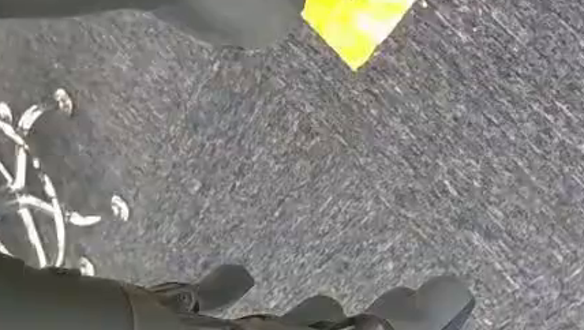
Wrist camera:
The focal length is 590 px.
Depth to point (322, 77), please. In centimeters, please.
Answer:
71.1
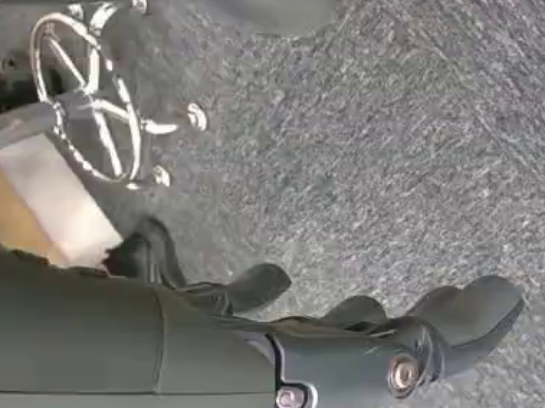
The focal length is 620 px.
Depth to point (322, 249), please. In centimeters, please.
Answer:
94.7
